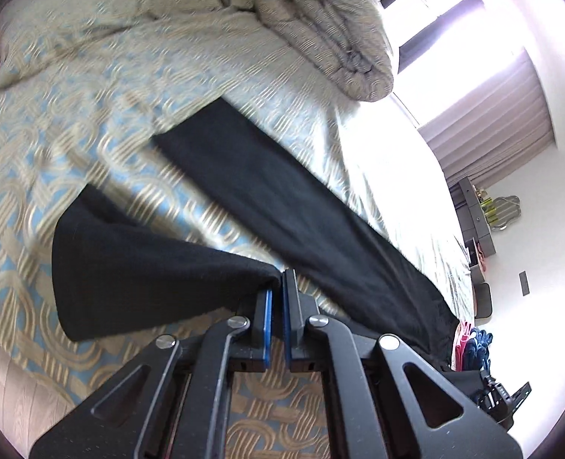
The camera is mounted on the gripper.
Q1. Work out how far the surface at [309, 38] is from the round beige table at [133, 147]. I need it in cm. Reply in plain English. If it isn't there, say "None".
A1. None

Q2. Find a rolled grey duvet. Give the pixel, then the depth in cm. If it isn't there, say "None".
A2. [324, 39], 60.1 cm

